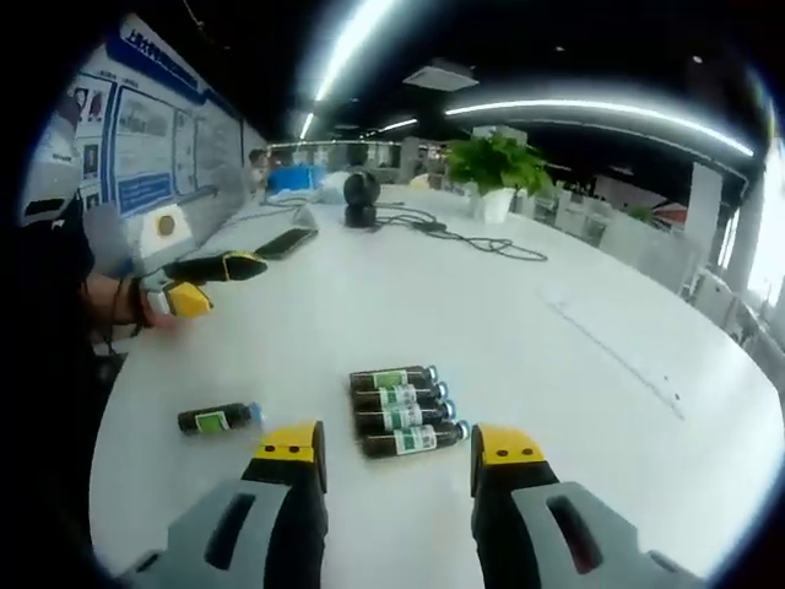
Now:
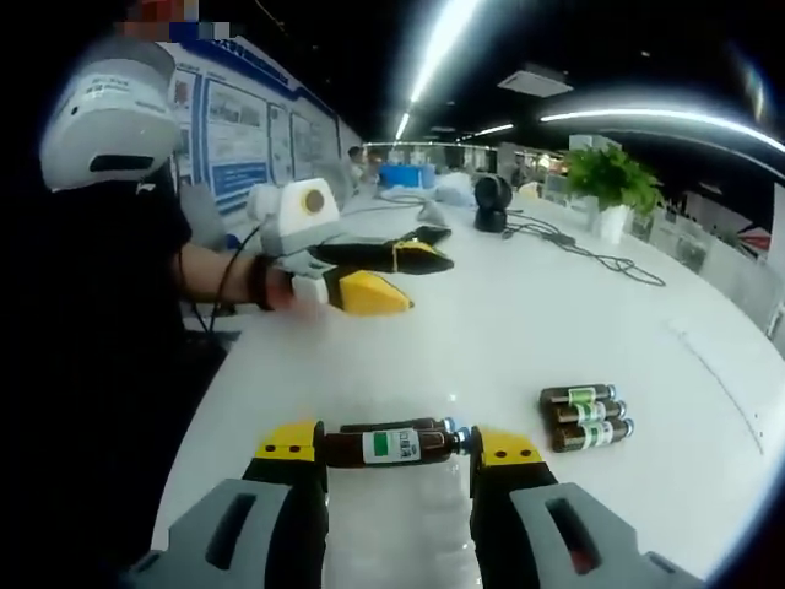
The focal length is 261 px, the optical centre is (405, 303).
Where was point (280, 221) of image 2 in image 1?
[141, 246]
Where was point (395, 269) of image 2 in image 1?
[227, 277]
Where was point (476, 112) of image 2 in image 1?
[381, 108]
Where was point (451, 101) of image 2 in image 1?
[356, 98]
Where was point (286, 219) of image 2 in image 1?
[145, 243]
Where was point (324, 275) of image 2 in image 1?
[164, 289]
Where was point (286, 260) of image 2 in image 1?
[146, 279]
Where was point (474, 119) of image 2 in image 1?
[378, 116]
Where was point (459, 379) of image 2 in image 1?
[279, 370]
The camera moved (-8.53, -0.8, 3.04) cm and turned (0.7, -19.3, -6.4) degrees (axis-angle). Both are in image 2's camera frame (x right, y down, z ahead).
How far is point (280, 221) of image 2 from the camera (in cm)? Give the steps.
In image 1: (141, 246)
Lens distortion: too large to triangulate
Depth ≈ 20.7 cm
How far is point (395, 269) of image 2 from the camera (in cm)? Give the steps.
In image 1: (227, 277)
Lens distortion: too large to triangulate
Depth ≈ 24.3 cm
